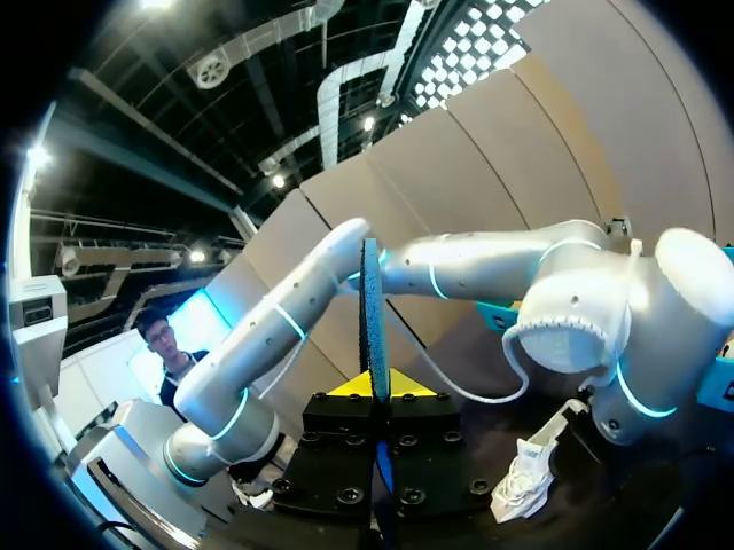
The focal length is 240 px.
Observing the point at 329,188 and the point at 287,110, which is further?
the point at 287,110

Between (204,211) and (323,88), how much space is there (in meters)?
4.188

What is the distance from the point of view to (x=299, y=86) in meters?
3.730

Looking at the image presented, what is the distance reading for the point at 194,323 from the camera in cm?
142.7

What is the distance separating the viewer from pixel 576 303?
0.128 meters

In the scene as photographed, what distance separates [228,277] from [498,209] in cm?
240.9

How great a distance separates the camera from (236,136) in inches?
154.95

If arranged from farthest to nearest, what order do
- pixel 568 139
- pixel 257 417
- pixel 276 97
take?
1. pixel 276 97
2. pixel 568 139
3. pixel 257 417

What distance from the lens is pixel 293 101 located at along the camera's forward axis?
159.54 inches

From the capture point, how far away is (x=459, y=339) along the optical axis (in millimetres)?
910

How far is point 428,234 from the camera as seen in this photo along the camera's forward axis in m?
1.967

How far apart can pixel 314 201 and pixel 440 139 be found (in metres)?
1.149

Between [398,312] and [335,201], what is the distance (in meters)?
0.946

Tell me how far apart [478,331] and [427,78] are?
230.51 inches

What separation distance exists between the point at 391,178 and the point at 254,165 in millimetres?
5360

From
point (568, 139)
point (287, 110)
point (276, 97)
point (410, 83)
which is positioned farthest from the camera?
point (410, 83)

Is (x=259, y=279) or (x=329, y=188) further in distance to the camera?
(x=259, y=279)

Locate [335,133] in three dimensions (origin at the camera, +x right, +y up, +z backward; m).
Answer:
(-1.247, 3.870, -5.362)

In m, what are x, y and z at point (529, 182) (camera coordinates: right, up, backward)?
(1.278, 0.868, -1.708)

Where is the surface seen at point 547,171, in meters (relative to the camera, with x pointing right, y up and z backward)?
(1.453, 0.979, -1.609)

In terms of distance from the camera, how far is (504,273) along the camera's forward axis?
0.258 meters

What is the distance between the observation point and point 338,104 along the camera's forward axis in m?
4.593

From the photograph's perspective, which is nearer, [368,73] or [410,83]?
[368,73]
